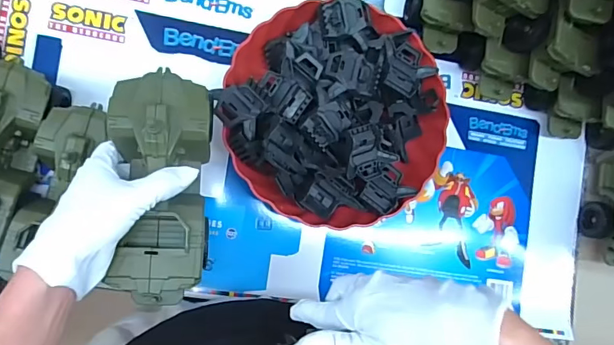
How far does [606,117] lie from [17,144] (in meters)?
0.611

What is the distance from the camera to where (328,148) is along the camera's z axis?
487mm

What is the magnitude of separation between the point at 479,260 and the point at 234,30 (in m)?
0.401

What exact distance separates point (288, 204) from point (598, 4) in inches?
13.37

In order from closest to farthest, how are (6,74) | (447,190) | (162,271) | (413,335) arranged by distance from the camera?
1. (413,335)
2. (162,271)
3. (6,74)
4. (447,190)

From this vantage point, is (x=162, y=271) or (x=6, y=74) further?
(x=6, y=74)

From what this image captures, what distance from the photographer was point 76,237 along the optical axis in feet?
0.984

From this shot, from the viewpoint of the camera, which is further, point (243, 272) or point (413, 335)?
point (243, 272)

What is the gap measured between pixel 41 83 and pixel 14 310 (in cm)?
23.0

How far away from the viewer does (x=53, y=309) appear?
0.295 m

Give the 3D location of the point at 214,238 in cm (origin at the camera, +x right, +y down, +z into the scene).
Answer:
(-10.4, 7.5, 49.8)

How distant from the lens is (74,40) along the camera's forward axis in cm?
48.4

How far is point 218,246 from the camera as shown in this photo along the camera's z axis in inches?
19.62

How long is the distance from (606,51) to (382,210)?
0.262 metres

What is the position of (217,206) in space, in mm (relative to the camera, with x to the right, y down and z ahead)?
(-100, 38, 498)

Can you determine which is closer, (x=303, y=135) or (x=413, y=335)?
(x=413, y=335)

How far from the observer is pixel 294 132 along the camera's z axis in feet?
1.573

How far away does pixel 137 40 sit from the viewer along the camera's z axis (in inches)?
19.64

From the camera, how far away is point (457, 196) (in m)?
0.551

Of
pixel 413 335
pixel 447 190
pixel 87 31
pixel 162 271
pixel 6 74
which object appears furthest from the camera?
pixel 447 190

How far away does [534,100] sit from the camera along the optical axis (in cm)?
56.6

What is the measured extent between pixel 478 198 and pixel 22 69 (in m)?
0.512

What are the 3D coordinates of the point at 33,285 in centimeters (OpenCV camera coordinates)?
(-17.9, 7.4, 28.7)
